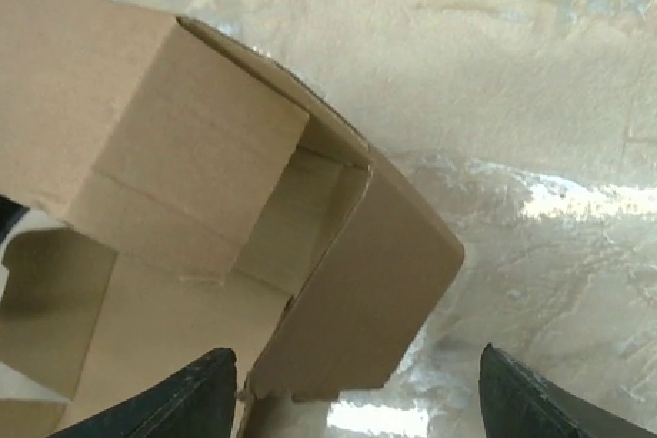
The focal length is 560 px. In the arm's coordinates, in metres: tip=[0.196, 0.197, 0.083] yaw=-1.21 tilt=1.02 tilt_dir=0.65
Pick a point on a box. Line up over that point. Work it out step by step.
Box: at (229, 214)
Going straight down, the gripper lands at: (435, 354)
Gap right in the image ≈ -0.028 m
Gap up in the image ≈ 0.038 m
Image right, in the arm's axes = (cos(yaw), sin(yaw)) = (cos(-1.21), sin(-1.21)) = (0.353, -0.936)
Image up, in the arm's axes = (-sin(yaw), cos(yaw)) = (0.936, 0.353)
Move = gap right * image right + gap up * image up = -0.028 * (0.353, -0.936) + 0.038 * (0.936, 0.353) = (0.026, 0.040) m
Goal = tip + move = (0.196, 0.197) + (0.026, 0.040) = (0.222, 0.237) m
Length of the move = sqrt(0.026^2 + 0.040^2) = 0.048 m
Lined up before the move (within 0.02 m)? 0.048 >= 0.02, so no
